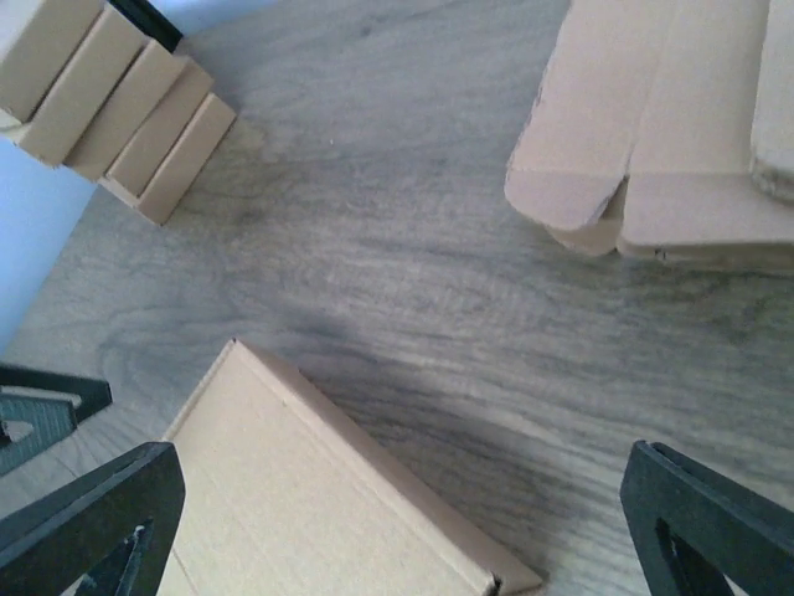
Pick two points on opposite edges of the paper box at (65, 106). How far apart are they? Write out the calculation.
Real size ≈ 13.0 cm
Edges: (29, 151), (131, 25)
Size in the image = √((131 - 29)² + (151 - 25)²) = 162 px
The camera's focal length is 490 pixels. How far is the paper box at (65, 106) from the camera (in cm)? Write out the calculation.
Depth = focal length · real size / size in the image = 490 · 13.0 / 162 = 39.3 cm
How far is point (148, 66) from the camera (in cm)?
41.0
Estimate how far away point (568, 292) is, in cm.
22.9
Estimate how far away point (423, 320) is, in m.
0.266
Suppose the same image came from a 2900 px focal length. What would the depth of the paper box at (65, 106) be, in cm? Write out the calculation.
Depth = focal length · real size / size in the image = 2900 · 13.0 / 162 = 232.7 cm
